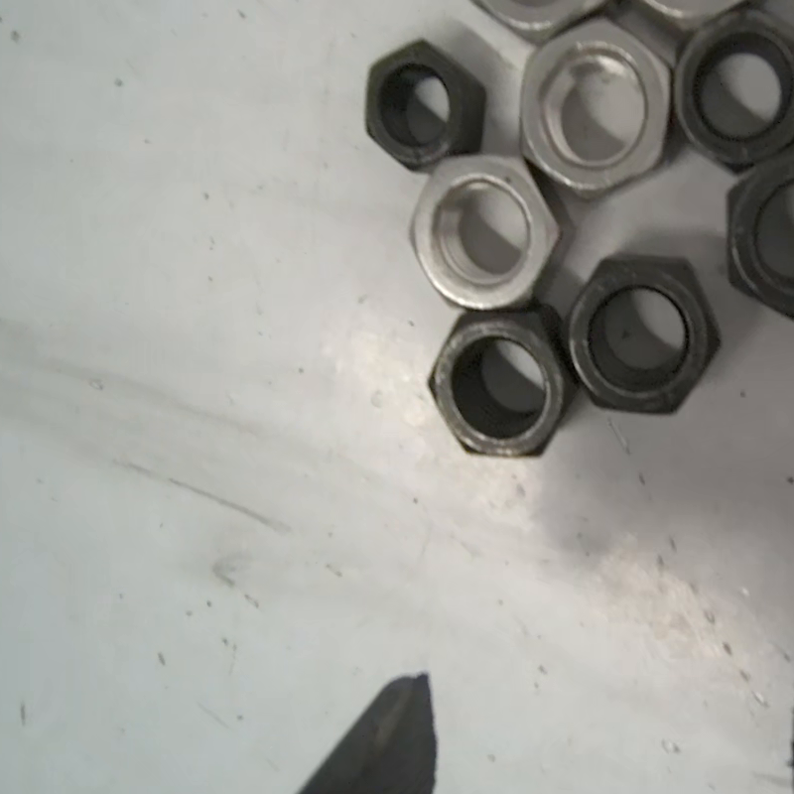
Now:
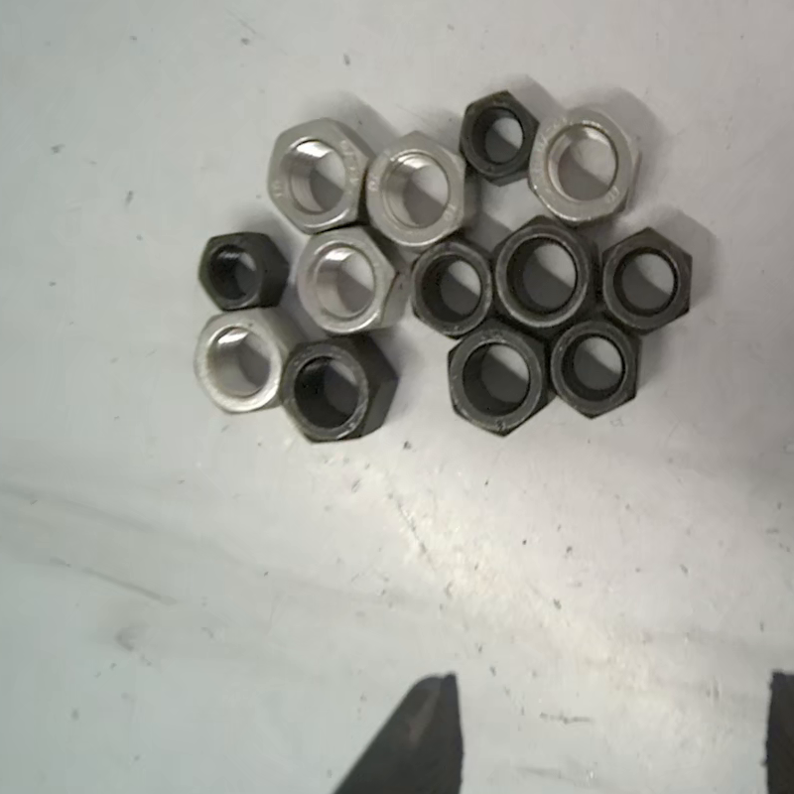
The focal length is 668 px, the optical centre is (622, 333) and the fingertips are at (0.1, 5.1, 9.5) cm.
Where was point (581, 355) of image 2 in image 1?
out of view
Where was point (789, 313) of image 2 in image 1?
out of view
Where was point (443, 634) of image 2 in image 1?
[659, 596]
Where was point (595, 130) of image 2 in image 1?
out of view
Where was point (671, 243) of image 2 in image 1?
out of view
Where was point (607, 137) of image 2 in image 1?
out of view
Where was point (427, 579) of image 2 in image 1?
[643, 521]
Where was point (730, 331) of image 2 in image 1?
out of view
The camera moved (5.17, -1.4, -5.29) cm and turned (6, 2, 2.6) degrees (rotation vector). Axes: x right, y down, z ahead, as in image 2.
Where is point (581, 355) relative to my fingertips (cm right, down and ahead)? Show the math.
Match in image 1: out of view, so can't triangulate
Depth by eye ~ 16.1 cm
Right of the camera = (x - centre x) * depth / focal length = (581 - 622) * 16.1 / 668 = -1.0 cm
Down from the camera = (y - centre y) * depth / focal length = (355 - 333) * 16.1 / 668 = 0.5 cm
Offset = (right, down, depth) - fingertips = (-1.0, 0.5, 16.1) - (0.1, 5.1, 9.5) = (-1.1, -4.6, 6.6) cm
Between the fingers? no
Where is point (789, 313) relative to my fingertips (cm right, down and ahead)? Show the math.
Match in image 1: out of view, so can't triangulate
Depth by eye ~ 15.7 cm
Right of the camera = (x - centre x) * depth / focal length = (789 - 622) * 15.7 / 668 = 3.9 cm
Down from the camera = (y - centre y) * depth / focal length = (313 - 333) * 15.7 / 668 = -0.5 cm
Offset = (right, down, depth) - fingertips = (3.9, -0.5, 15.7) - (0.1, 5.1, 9.5) = (3.8, -5.6, 6.2) cm
Between the fingers? no
